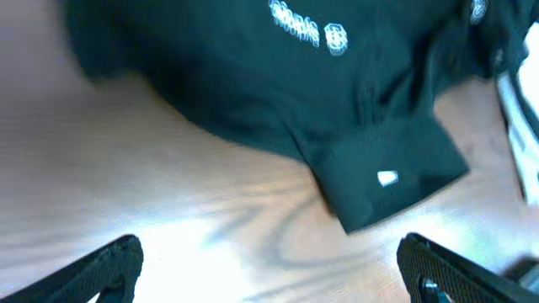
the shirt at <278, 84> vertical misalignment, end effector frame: Up by 17 millimetres.
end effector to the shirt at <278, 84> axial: 183 millimetres.
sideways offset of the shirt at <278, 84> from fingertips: Right by 7 millimetres.
